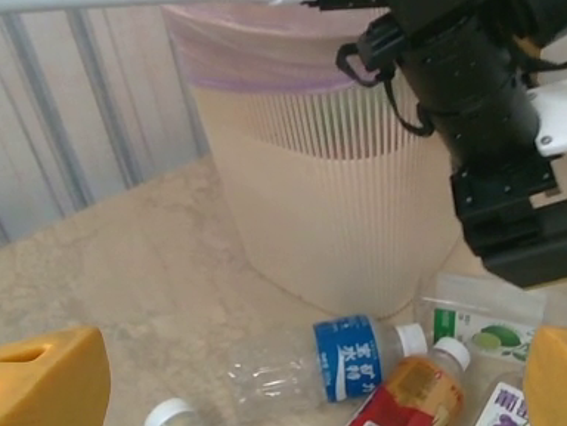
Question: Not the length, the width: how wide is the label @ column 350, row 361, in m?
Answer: Approximately 0.046 m

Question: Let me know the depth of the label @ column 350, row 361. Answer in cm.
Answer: Approximately 45.1 cm

